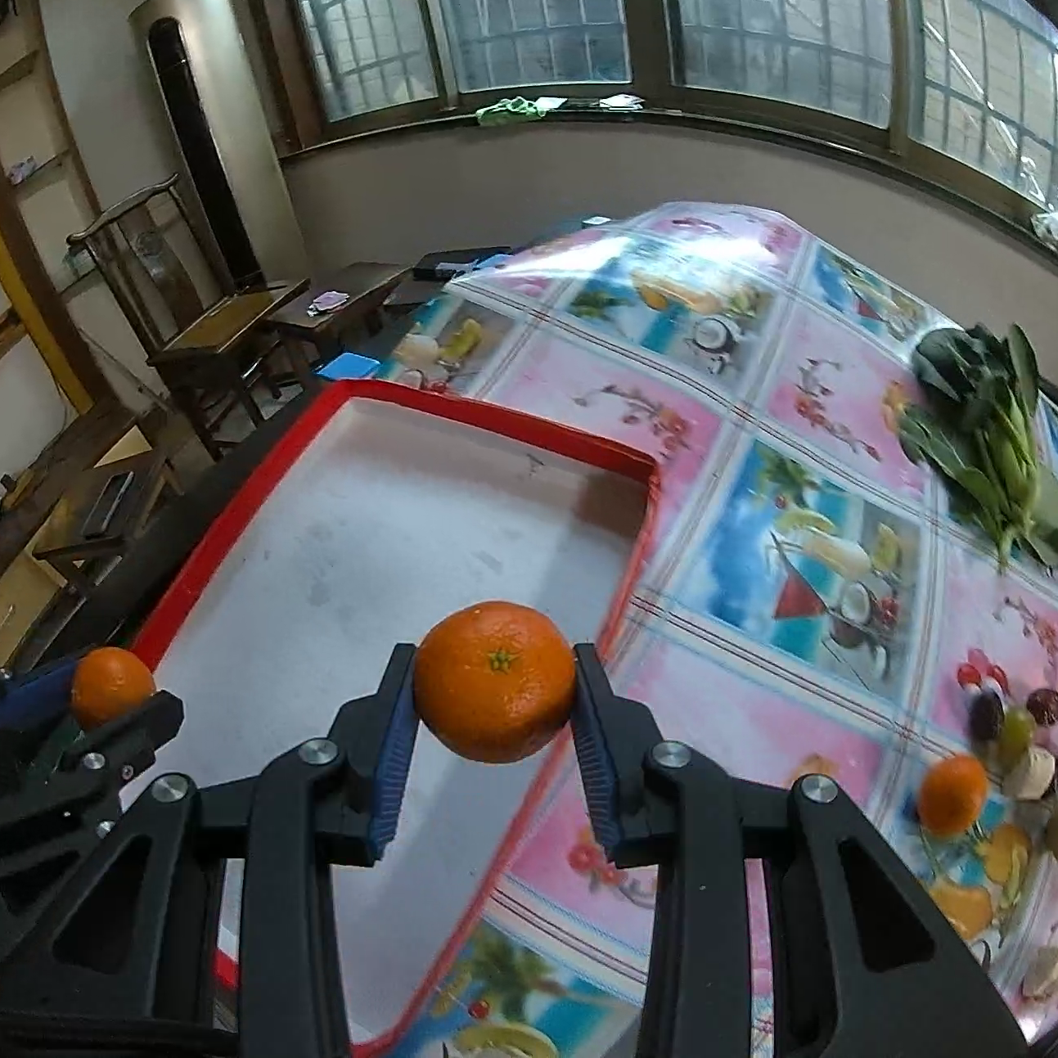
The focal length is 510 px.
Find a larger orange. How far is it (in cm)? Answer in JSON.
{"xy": [494, 668], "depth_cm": 9.5}
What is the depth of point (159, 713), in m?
0.129
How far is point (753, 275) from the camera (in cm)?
30.4
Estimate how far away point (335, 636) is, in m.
0.217
